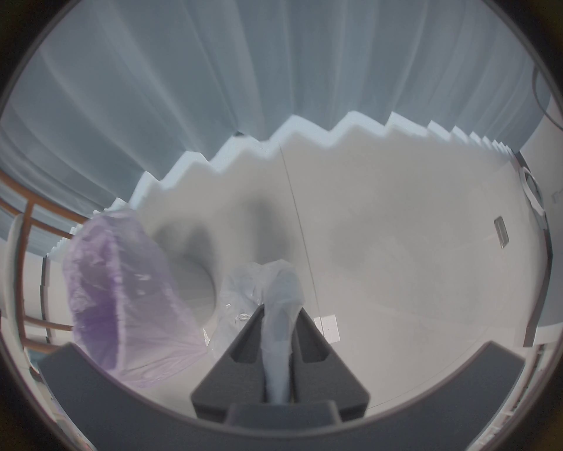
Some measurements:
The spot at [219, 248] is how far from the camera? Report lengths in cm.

about 35.4 cm

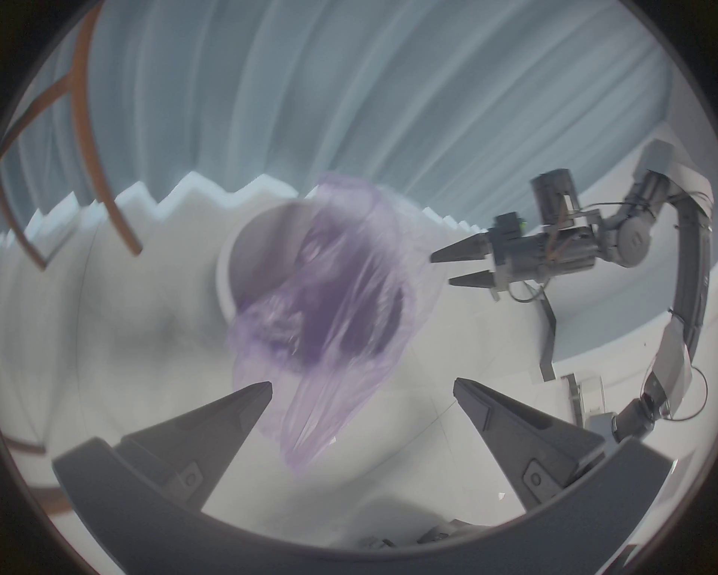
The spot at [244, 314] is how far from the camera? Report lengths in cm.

about 14.5 cm

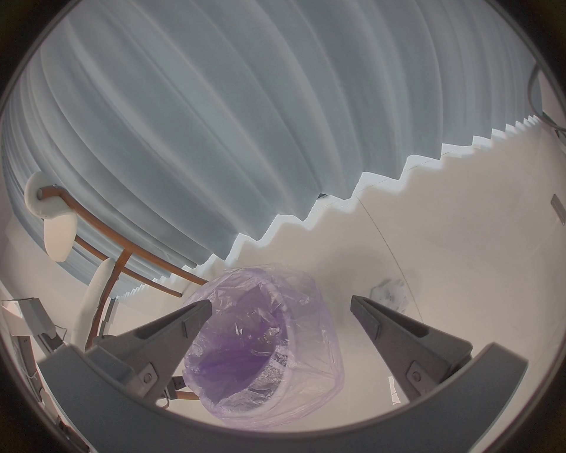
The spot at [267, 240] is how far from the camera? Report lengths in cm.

about 62.3 cm

